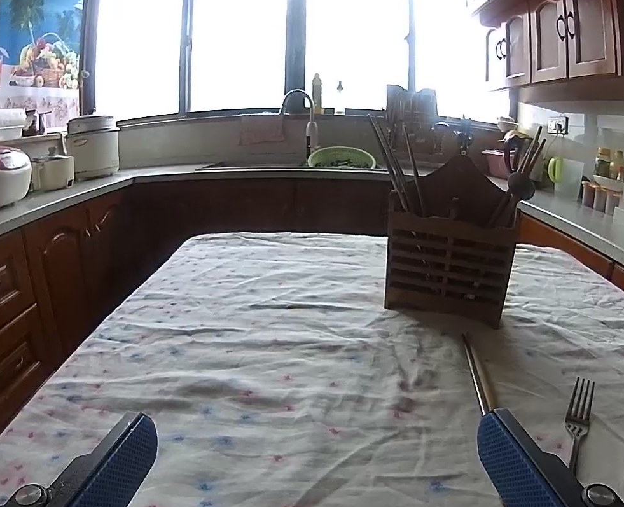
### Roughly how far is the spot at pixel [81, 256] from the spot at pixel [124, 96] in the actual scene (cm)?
Around 144.6cm

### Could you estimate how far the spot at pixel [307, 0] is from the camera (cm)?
Around 198.4cm

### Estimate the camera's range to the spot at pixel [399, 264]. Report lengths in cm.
Around 44.1cm

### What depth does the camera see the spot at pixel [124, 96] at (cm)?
Around 215.3cm

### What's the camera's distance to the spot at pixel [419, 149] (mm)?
Around 1839mm

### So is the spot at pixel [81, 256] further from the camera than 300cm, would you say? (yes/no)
No

